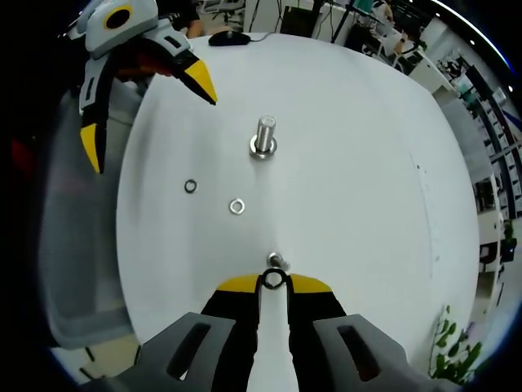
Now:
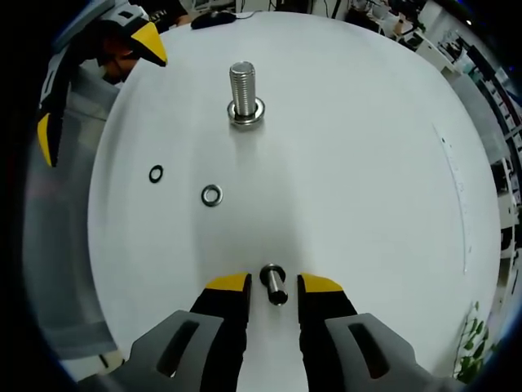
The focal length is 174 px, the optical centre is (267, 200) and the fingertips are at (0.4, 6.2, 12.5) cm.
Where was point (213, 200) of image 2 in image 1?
[238, 210]
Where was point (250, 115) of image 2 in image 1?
[267, 151]
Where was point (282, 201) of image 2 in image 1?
[286, 215]
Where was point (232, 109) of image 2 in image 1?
[252, 142]
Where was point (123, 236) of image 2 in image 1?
[157, 234]
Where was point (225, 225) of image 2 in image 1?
[247, 231]
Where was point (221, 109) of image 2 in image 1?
[242, 138]
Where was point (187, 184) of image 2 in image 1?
[216, 197]
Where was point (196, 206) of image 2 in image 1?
[224, 214]
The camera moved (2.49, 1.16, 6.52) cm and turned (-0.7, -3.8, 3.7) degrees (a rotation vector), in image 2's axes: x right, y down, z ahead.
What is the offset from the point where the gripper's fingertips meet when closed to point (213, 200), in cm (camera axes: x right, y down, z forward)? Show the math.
In image 1: (238, 210)
Lens distortion: small
Without the rotation = (238, 210) rotated by (0.7, 3.8, -3.7) degrees = (250, 209)
Disparity in x = 250 - 213 = 37 px
Pixels from centre = 250 - 267 = -17 px
Depth = (focal length × move right - pixels from centre × move ahead) / disparity = (174 × 2.49 - (-17) × 6.52) / 37 = (433.26 - (-110.84)) / 37 = 544.1 / 37 = 14.7 cm
Right of the camera = (x - centre x) × depth / focal length = (213 - 267) × 14.7 / 174 = -4.6 cm
Down from the camera = (y - centre y) × depth / focal length = (200 - 200) × 14.7 / 174 = 0.0 cm
From the fingertips = (right, down, depth) - fingertips = (-4.6, 0.0, 14.7) - (0.4, 6.2, 12.5) = (-5.0, -6.2, 2.2) cm
Is that point where the fingertips would close? no
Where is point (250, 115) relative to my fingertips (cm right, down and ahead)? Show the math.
In image 1: (267, 151)
Lens distortion: too large to triangulate
Depth ≈ 14.4 cm
Right of the camera ≈ -1.5 cm
Down from the camera ≈ -7.7 cm
From the fingertips = (right, down, depth) - fingertips = (-1.5, -7.7, 14.4) - (0.4, 6.2, 12.5) = (-1.9, -13.9, 1.9) cm
Is that point where the fingertips would close? no
